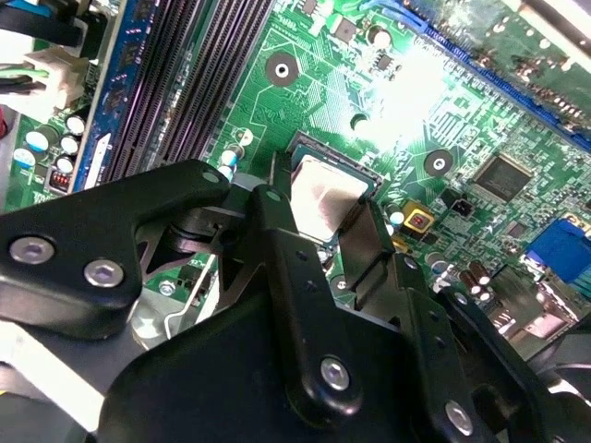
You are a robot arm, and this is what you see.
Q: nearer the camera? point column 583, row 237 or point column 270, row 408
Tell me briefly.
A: It's point column 270, row 408.
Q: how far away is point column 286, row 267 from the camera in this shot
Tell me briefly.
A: I'd estimate 83 mm.
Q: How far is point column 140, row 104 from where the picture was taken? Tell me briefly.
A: It's 133 mm away.
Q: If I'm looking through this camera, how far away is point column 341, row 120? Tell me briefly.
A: Its depth is about 144 mm.
